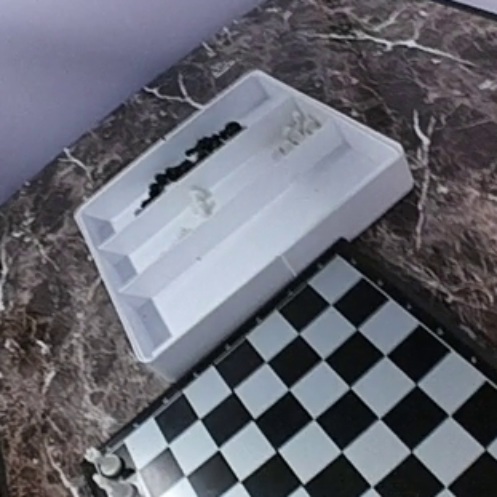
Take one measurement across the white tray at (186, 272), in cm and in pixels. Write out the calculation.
Physical span ≈ 27.2 cm
Edges: (113, 303), (347, 117)
Span in the image = sqrt((347 - 113)^2 + (303 - 117)^2) = 299 px
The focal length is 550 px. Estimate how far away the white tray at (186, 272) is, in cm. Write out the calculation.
Distance from the camera = focal length * physical span / span in the image = 550 * 27.2 / 299 = 50.0 cm
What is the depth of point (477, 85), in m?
0.50
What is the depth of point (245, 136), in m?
0.56
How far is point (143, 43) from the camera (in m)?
0.84
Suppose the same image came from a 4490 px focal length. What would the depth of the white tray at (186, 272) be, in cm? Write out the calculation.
Distance from the camera = focal length * physical span / span in the image = 4490 * 27.2 / 299 = 408.5 cm
